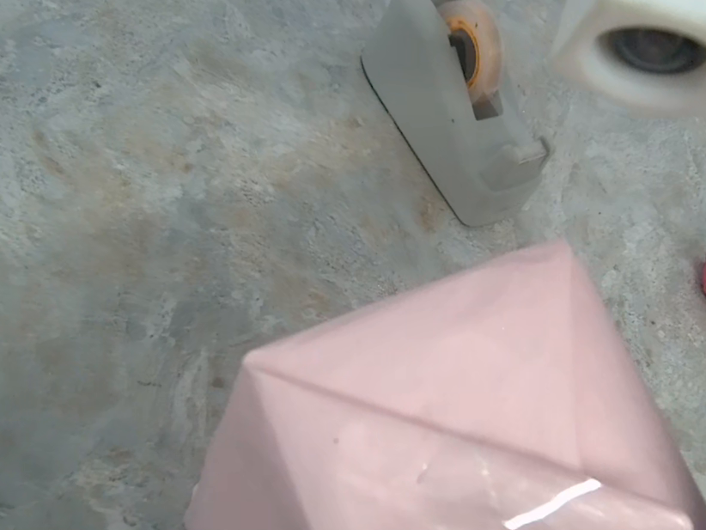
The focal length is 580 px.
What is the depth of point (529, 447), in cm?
10.2
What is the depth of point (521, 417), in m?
0.104
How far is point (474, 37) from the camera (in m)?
0.290
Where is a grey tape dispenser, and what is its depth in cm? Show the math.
Pixel: (447, 115)
Opposite edges: (402, 134), (502, 70)
Span in pixels = sqrt((502 - 402)**2 + (134 - 70)**2) = 119 px
Real span ~ 6.1 cm
Distance from the camera = focal length * real span / span in pixels = 580 * 6.1 / 119 = 29.7 cm
